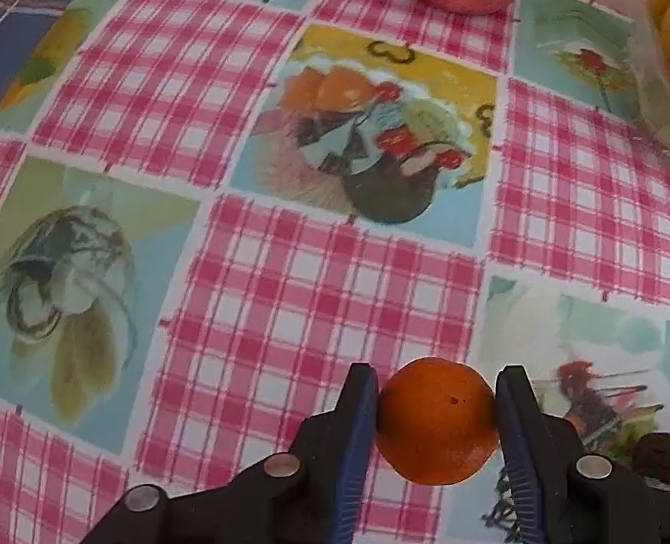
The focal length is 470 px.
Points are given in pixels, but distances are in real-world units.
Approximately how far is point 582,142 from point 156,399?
24.8 cm

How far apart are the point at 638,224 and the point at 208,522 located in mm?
235

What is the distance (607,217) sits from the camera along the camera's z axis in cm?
20.8

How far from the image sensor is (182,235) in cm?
19.9

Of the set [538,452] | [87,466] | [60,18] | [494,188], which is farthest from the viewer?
[60,18]

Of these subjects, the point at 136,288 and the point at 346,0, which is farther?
the point at 346,0

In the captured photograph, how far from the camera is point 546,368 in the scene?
0.608 ft

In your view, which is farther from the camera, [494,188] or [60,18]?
[60,18]

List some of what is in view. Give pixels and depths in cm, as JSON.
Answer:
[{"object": "checked tablecloth", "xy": [285, 264], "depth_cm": 19.6}, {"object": "small orange tangerine", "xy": [438, 421], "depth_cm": 11.0}]

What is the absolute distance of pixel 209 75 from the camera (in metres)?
0.225

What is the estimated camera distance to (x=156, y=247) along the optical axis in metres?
0.197

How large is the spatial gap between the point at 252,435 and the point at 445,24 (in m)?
0.251

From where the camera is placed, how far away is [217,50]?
0.759 ft

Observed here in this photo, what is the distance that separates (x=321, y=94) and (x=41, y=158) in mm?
154

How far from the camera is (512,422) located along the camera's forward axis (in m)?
0.091

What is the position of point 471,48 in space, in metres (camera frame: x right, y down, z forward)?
(0.077, -0.134, 0.250)

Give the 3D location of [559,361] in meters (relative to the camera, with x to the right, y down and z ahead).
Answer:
(0.097, 0.040, 0.186)

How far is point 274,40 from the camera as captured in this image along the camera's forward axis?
0.774 feet
